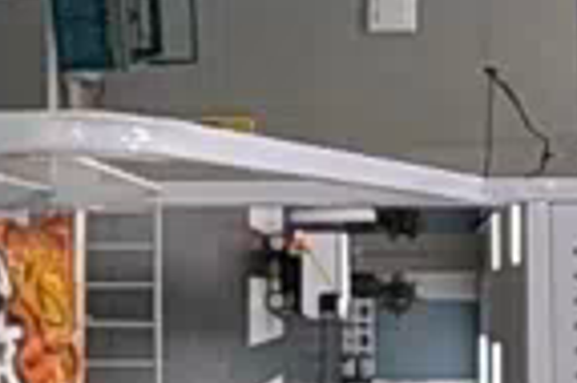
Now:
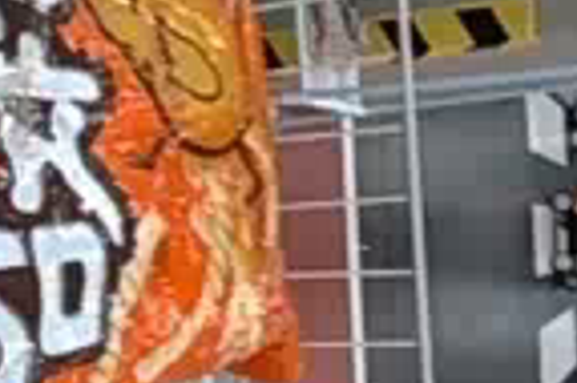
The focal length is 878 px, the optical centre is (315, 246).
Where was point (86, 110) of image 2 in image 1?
[14, 344]
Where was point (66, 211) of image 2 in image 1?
out of view
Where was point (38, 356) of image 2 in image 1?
out of view
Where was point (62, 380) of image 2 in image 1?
out of view
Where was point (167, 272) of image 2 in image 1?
out of view
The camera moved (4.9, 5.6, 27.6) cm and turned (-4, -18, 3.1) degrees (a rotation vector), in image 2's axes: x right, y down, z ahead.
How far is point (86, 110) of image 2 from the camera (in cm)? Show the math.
Match in image 1: (14, 344)
Lens distortion: small
Without the rotation = (14, 344) rotated by (4, 18, -3.1) degrees = (305, 286)
Shift in x = 305 - 86 = 219 px
Pixels from centre = 305 - 315 = -10 px
Depth = (focal length * move right - pixels from centre * move ahead) / shift = (878 * 4.9 - (-10) * 27.6) / 219 = (4302.2 - (-276)) / 219 = 4578.2 / 219 = 20.9 cm
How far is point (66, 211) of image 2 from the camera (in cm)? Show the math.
Match in image 1: out of view, so can't triangulate
Depth ~ 20.3 cm
